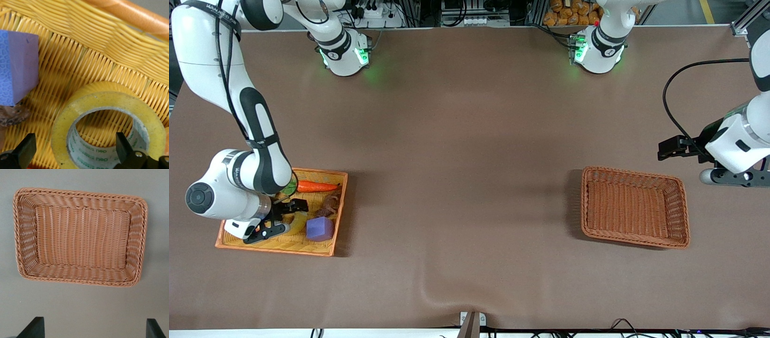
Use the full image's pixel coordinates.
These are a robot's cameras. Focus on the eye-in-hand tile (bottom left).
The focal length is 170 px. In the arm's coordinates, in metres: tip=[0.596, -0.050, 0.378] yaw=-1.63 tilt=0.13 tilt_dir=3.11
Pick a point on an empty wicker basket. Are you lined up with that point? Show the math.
Empty wicker basket: at (80, 193)
Where the gripper would land: (102, 255)
Gap right in the picture ≈ -0.049 m
Gap up in the picture ≈ 0.171 m
Picture right, in the arm's axes = (cos(yaw), sin(yaw)) = (cos(-1.63), sin(-1.63)) = (-0.059, -0.998)
Picture up, in the arm's axes = (-sin(yaw), cos(yaw)) = (0.998, -0.059)
Move = gap right × picture right + gap up × picture up = -0.049 × (-0.059, -0.998) + 0.171 × (0.998, -0.059) = (0.174, 0.039) m
New position = tip + move = (0.596, -0.050) + (0.174, 0.039) = (0.770, -0.011) m
Distance to move = √(0.174² + 0.039²) = 0.178 m
Lined up (within 0.02 m)? 0.178 ≥ 0.02, so no
